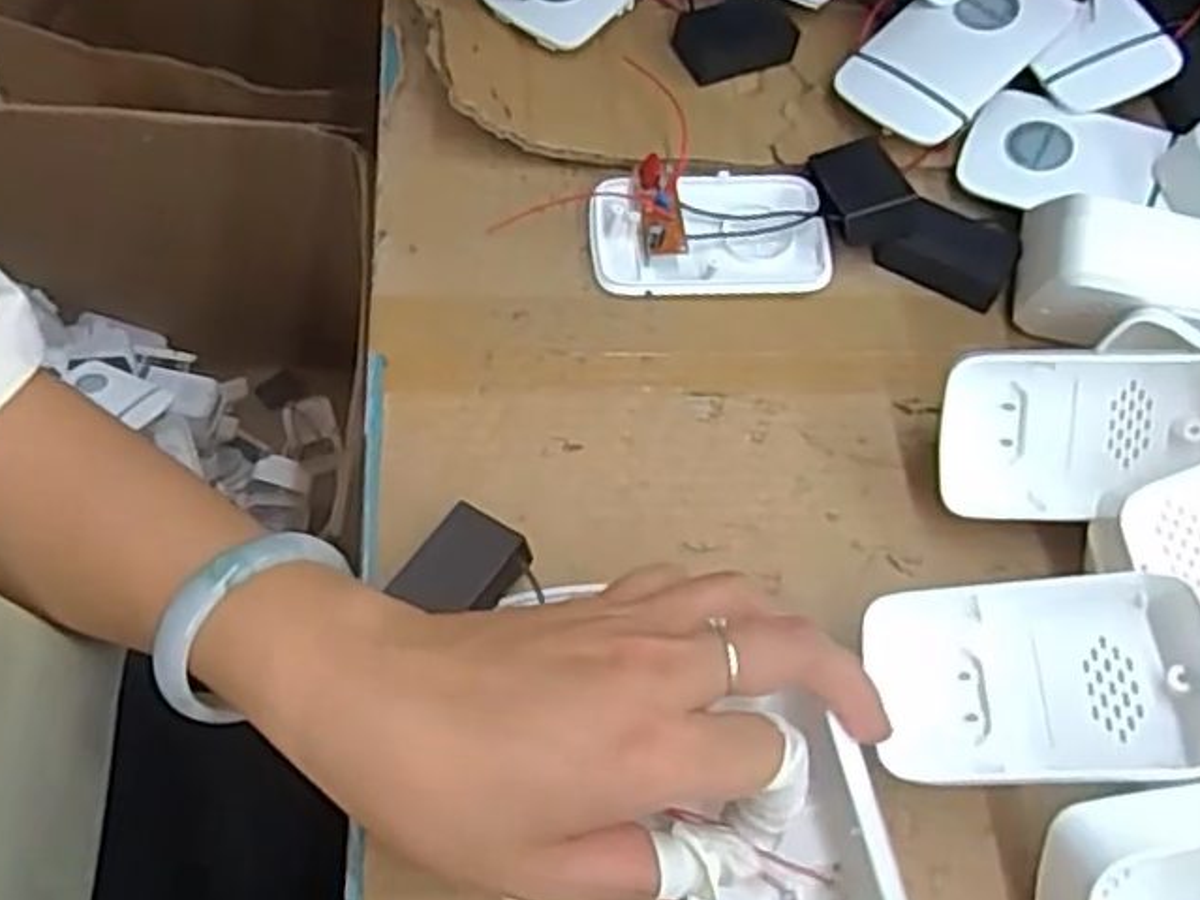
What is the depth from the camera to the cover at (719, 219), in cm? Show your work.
Edges: (587, 239), (829, 235)
True size across the view ≈ 9.9 cm
Size in pixels = sqrt((829 - 587)^2 + (239 - 235)^2) = 242 px
Focal length ≈ 1070 px
Depth = focal length * true size / size in pixels = 1070 * 9.9 / 242 = 43.8 cm
